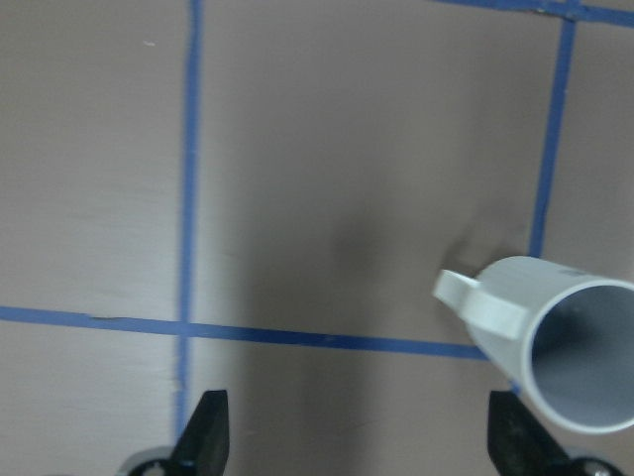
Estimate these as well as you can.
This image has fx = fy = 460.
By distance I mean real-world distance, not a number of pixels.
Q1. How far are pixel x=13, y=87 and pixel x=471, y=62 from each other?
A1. That's roughly 297 mm.

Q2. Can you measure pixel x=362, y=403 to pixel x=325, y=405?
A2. approx 27 mm

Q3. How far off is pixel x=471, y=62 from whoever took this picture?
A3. About 303 mm.

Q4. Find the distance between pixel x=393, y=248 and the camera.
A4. The depth is 318 mm.

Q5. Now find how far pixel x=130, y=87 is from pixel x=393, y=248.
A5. I'd say 203 mm.

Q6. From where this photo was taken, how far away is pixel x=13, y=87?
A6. 293 mm or so.

